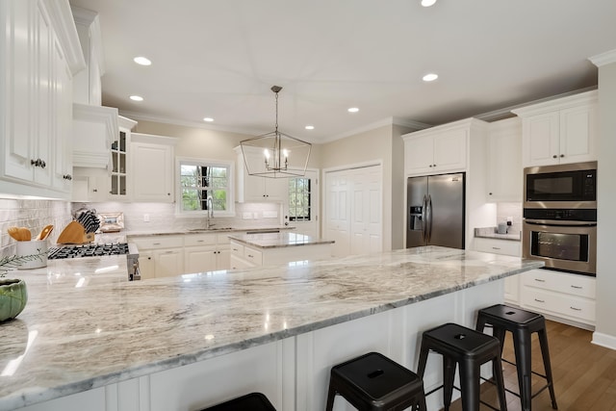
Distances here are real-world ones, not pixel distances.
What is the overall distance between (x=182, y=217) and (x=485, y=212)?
4608 millimetres

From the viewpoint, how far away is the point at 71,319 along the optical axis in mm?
943

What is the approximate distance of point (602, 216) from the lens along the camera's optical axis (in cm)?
271

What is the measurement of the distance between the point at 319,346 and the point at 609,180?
121 inches

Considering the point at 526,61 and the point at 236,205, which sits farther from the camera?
the point at 236,205

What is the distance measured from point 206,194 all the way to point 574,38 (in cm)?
498

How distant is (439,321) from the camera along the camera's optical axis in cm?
180

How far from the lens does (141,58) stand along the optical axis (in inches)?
111

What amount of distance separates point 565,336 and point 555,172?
1647 millimetres

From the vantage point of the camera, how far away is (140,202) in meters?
4.52

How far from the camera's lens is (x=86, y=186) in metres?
3.22

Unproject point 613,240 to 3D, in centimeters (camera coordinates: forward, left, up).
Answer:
(264, -270, -31)

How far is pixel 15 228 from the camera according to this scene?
173cm

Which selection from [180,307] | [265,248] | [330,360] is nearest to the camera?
[180,307]

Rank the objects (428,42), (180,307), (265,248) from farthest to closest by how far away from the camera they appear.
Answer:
(265,248) → (428,42) → (180,307)

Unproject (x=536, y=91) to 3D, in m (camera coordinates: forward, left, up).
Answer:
(3.57, -2.73, 1.36)

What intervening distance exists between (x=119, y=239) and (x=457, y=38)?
410 cm

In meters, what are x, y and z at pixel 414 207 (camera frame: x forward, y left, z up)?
(4.62, -1.65, -0.03)

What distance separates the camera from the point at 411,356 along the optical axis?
1.69 meters

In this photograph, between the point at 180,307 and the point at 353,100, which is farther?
the point at 353,100

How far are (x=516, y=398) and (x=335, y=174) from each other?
4598 millimetres

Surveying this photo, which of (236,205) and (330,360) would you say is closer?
(330,360)

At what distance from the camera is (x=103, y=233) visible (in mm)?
4172
